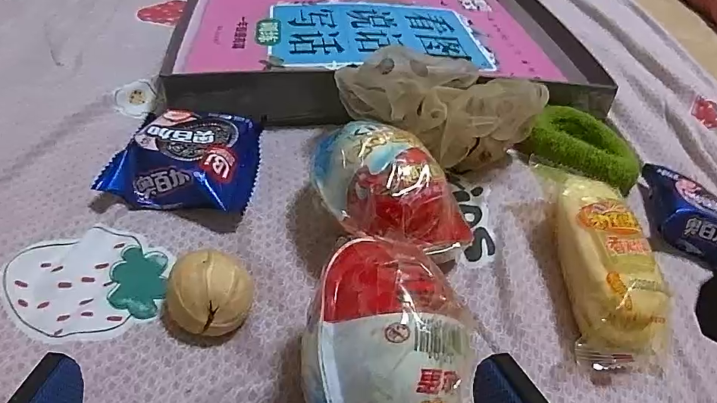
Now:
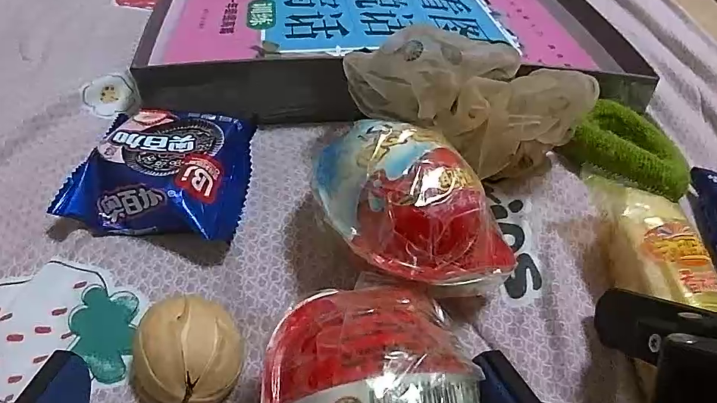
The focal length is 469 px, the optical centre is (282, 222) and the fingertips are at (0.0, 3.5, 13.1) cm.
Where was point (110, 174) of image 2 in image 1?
[145, 159]
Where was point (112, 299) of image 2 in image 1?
[146, 257]
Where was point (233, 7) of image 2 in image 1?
[243, 25]
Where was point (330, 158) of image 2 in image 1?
[325, 154]
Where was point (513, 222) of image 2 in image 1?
[473, 204]
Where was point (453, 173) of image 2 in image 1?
[422, 168]
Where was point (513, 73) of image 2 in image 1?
[471, 82]
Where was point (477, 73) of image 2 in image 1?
[440, 83]
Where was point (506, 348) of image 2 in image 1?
[462, 296]
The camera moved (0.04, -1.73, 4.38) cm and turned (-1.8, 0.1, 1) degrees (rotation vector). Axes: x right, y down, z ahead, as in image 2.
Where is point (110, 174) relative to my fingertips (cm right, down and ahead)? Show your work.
Match in image 1: (145, 159)
Lens distortion: too large to triangulate
Estimated depth ~ 17.1 cm
Right of the camera ~ -6.6 cm
Down from the camera ~ -1.8 cm
Offset = (right, down, depth) - fingertips = (-6.6, -1.8, 17.1) - (0.0, 3.5, 13.1) = (-6.6, -5.3, 4.0) cm
Would the fingertips close on that exact spot? no
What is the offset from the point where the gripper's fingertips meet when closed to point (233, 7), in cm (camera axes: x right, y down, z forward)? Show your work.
Match in image 1: (243, 25)
Lens distortion: too large to triangulate
Estimated depth ~ 31.0 cm
Right of the camera ~ -3.6 cm
Down from the camera ~ -15.4 cm
Offset = (right, down, depth) - fingertips = (-3.6, -15.4, 31.0) - (0.0, 3.5, 13.1) = (-3.6, -18.9, 17.9) cm
Would the fingertips close on that exact spot? no
